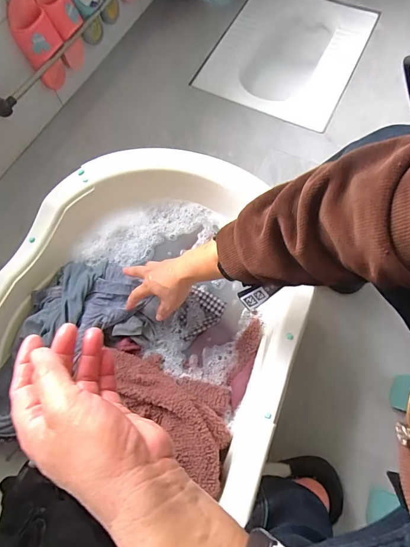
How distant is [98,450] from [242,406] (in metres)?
0.417

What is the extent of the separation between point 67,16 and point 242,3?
0.726m

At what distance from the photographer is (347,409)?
0.683 m

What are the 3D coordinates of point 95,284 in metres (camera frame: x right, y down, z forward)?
(-0.202, 0.018, 0.630)

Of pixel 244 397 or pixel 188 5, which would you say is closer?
pixel 244 397

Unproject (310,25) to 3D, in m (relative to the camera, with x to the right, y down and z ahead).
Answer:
(0.389, -0.921, 1.178)

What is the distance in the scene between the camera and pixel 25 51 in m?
0.761

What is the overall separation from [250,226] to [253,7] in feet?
4.006

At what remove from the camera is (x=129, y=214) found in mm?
708

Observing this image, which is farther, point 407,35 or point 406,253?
point 407,35

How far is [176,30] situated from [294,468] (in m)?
1.431

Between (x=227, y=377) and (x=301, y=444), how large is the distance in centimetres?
21.6

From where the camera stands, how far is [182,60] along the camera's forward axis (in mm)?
1327

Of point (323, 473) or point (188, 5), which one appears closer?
point (323, 473)

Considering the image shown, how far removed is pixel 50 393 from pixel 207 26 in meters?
1.454

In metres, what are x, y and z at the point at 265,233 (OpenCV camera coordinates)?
(0.062, -0.041, 0.339)

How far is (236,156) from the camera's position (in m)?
0.923

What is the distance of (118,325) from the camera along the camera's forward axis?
61.8 centimetres

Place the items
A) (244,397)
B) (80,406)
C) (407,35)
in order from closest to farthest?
(80,406), (244,397), (407,35)

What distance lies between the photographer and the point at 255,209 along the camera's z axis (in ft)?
1.214

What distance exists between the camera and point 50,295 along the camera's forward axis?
0.645 m

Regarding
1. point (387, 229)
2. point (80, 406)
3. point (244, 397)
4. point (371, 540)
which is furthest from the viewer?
point (244, 397)

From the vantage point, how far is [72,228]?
2.436 feet
